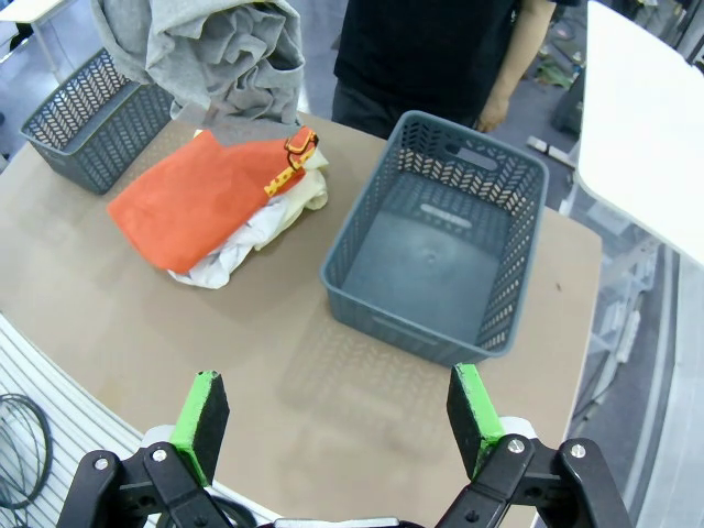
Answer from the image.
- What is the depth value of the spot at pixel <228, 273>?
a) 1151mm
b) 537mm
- b
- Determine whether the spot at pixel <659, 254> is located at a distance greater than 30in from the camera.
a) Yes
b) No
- a
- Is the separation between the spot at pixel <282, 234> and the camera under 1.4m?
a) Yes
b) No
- a
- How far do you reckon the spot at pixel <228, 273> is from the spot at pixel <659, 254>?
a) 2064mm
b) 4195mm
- a
